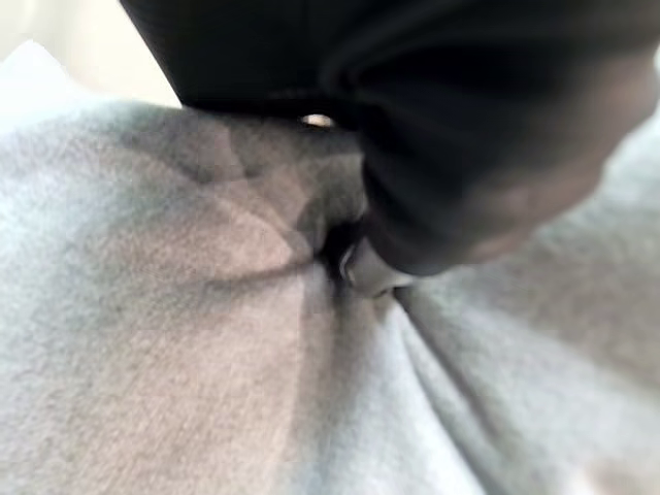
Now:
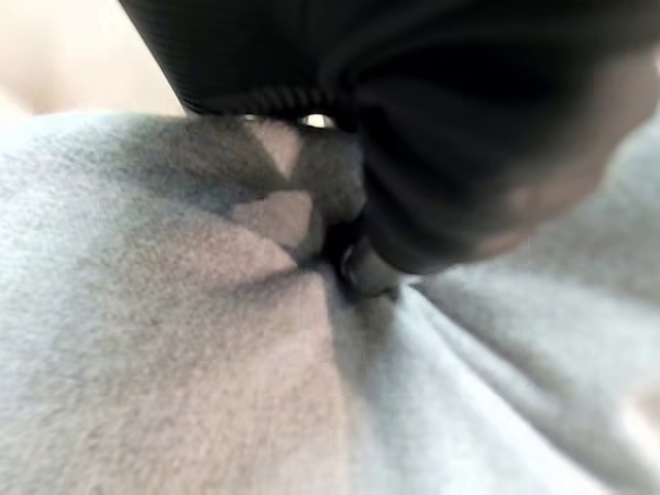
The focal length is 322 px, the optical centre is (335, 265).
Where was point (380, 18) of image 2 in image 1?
on the gripper
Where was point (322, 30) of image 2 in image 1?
on the gripper
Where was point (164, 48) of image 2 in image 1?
on the gripper
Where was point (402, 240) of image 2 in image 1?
on the gripper
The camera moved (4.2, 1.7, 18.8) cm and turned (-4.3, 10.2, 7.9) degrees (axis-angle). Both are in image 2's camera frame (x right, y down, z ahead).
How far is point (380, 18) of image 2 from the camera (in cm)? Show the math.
Same point in image 1: it moves with the camera, so can't triangulate
Depth ~ 4.2 cm
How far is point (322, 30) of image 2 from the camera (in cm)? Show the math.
Same point in image 1: it moves with the camera, so can't triangulate
Depth ~ 4.8 cm
